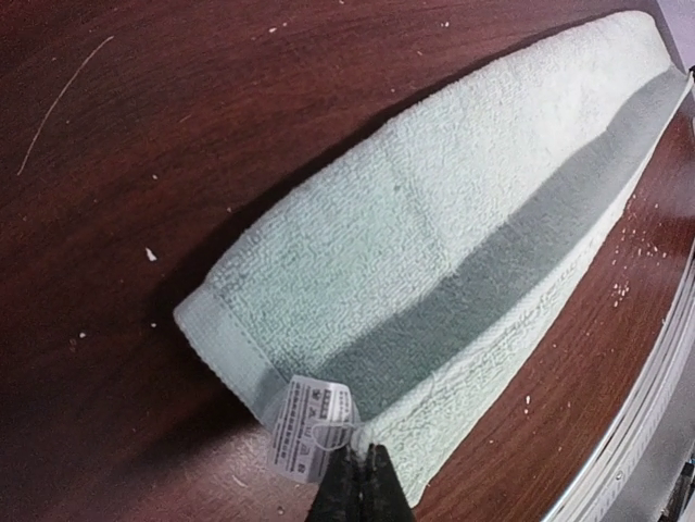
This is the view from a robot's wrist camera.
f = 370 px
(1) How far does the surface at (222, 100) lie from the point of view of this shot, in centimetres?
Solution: The surface at (222, 100) sits 10.5 centimetres from the camera.
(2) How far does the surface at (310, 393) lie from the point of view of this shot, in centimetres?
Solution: The surface at (310, 393) sits 9.6 centimetres from the camera.
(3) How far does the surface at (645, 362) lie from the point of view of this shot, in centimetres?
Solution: The surface at (645, 362) sits 26.7 centimetres from the camera.
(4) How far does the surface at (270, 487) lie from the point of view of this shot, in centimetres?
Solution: The surface at (270, 487) sits 11.9 centimetres from the camera.
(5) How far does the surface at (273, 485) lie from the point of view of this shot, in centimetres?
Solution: The surface at (273, 485) sits 12.0 centimetres from the camera.
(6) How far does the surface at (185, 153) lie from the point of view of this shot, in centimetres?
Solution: The surface at (185, 153) sits 10.2 centimetres from the camera.
